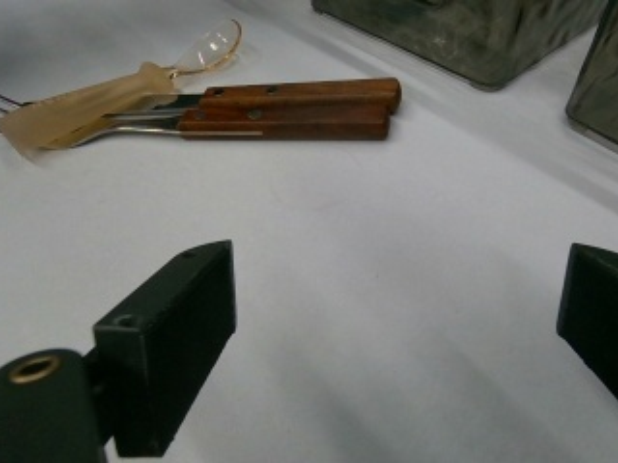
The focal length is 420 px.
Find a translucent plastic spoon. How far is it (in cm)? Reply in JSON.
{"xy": [43, 126], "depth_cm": 19.2}
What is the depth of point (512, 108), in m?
0.197
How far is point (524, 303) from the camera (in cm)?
13.5
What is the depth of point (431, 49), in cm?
21.7
